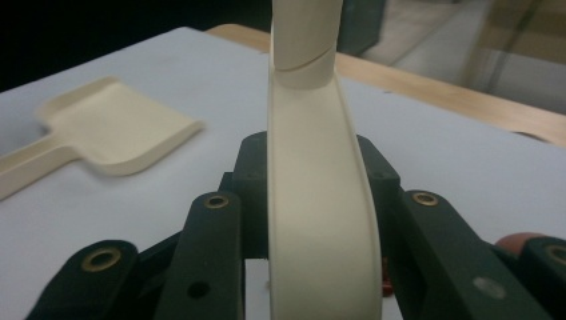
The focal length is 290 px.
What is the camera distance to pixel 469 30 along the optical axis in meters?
2.255

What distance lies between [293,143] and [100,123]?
314 mm

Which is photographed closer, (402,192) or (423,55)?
(402,192)

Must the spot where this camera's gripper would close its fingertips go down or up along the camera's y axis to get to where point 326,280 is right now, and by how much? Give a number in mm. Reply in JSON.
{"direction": "down", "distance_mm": 20}

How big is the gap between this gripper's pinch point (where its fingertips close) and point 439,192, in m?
0.172

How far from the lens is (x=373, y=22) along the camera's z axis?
177.0 centimetres

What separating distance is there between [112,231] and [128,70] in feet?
0.929

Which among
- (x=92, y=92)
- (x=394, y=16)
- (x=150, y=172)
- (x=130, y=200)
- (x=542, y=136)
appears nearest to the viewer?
(x=130, y=200)

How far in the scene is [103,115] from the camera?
0.329 meters

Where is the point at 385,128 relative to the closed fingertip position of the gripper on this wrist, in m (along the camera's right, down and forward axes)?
(0.097, -0.039, 0.186)

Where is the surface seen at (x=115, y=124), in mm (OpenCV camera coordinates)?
(-182, -38, 315)

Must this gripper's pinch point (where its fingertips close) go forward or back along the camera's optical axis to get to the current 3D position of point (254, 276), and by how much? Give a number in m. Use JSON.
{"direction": "forward", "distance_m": 0.077}

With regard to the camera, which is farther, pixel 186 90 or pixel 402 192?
pixel 186 90

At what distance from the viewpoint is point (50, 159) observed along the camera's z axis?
0.854 feet

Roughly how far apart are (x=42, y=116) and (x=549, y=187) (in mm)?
482

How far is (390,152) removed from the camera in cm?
27.1

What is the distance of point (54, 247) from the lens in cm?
21.0

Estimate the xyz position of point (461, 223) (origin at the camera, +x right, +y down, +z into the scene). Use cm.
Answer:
(4.0, 1.4, 6.5)

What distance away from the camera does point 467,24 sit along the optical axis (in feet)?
7.661

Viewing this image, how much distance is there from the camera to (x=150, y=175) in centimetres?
26.1

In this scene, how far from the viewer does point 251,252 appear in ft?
0.257

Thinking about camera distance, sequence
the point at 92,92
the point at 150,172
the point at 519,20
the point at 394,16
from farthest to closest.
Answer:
the point at 394,16
the point at 519,20
the point at 92,92
the point at 150,172

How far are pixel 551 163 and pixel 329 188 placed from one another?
0.959 feet

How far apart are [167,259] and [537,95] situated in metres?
1.900

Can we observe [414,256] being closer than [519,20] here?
Yes

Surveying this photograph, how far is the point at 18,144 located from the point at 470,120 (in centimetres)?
47.3

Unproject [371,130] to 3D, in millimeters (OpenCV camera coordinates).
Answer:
(92, -31, 298)
